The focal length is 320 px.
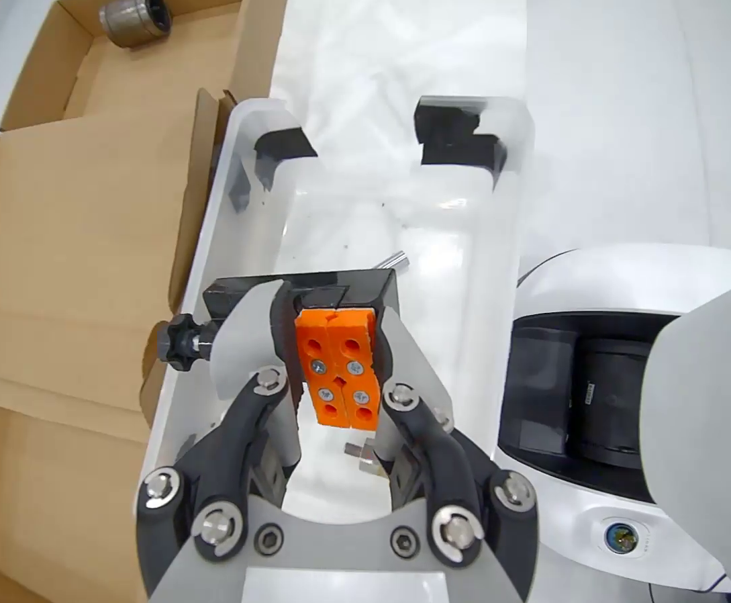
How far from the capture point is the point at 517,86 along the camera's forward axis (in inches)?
12.30

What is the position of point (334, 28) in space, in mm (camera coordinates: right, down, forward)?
(-33, -298, 350)

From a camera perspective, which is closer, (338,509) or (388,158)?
(338,509)

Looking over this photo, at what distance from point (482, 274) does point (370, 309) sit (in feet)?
0.580

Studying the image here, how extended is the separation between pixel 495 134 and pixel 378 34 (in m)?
0.226

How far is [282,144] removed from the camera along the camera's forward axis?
25.6cm

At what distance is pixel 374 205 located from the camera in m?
0.300

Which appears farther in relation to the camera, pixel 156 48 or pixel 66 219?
pixel 156 48

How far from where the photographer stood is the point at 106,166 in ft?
0.919

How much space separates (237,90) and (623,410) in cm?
76.1

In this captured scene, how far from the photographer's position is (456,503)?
0.065 m

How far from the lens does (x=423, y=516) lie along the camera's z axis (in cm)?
6.4

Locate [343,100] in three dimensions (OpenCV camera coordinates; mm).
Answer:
(-22, -202, 328)

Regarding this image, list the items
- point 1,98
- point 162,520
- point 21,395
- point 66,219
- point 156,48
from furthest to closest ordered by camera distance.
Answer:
1. point 1,98
2. point 156,48
3. point 66,219
4. point 21,395
5. point 162,520

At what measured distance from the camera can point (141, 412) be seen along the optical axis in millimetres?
219

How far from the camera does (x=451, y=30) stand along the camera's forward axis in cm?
33.3

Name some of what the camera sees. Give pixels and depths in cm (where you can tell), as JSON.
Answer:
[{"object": "clear tray", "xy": [208, 223]}, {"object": "orange terminal block", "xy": [335, 384], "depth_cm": 13.2}, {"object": "black bracket", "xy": [318, 284]}]

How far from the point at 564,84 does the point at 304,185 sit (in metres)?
1.040
